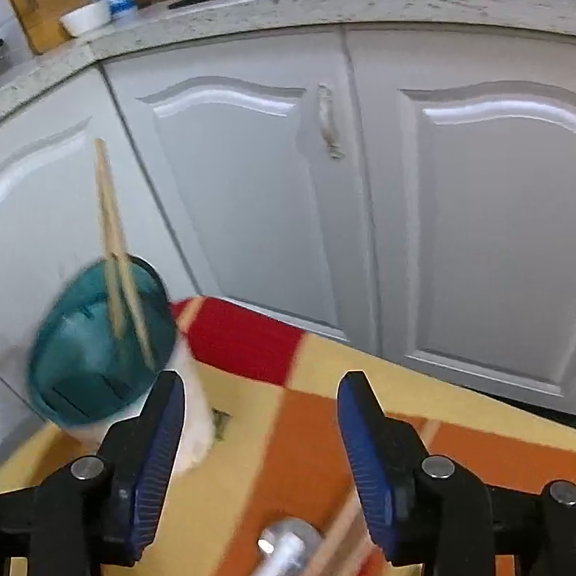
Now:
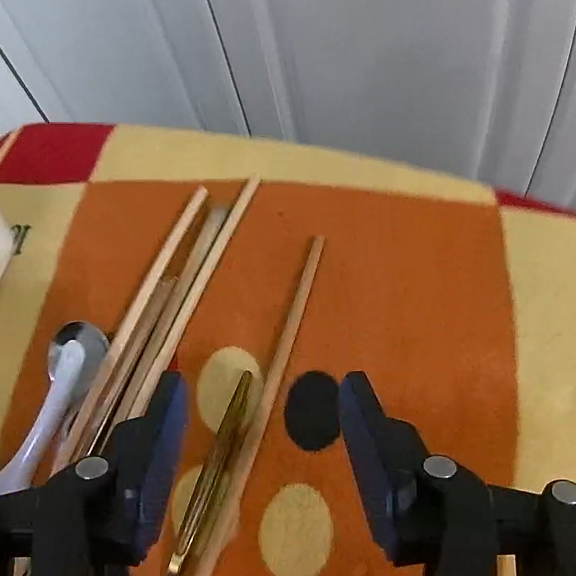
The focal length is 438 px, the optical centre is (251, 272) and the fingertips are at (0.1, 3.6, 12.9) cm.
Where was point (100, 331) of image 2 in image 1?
[312, 528]
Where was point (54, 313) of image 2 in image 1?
[261, 503]
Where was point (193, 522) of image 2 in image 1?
out of view
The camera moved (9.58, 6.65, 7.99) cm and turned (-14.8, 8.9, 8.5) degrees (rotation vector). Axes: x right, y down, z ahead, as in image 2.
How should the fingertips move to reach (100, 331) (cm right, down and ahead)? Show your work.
Match in image 1: (312, 528)
Lens distortion: too large to triangulate
Estimated depth ≈ 21.3 cm
Right of the camera ≈ -7.7 cm
Down from the camera ≈ 3.0 cm
Offset = (right, down, depth) - fingertips = (-7.7, 3.0, 21.3) - (0.1, 3.6, 12.9) = (-7.8, -0.6, 8.4) cm
Is that point where the fingertips would close? no
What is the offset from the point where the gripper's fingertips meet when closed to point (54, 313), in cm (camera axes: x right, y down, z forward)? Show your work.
Match in image 1: (261, 503)
Lens distortion: too large to triangulate
Estimated depth ≈ 24.1 cm
Right of the camera ≈ -11.7 cm
Down from the camera ≈ 2.4 cm
Offset = (right, down, depth) - fingertips = (-11.7, 2.4, 24.1) - (0.1, 3.6, 12.9) = (-11.8, -1.2, 11.2) cm
Is that point where the fingertips would close? no
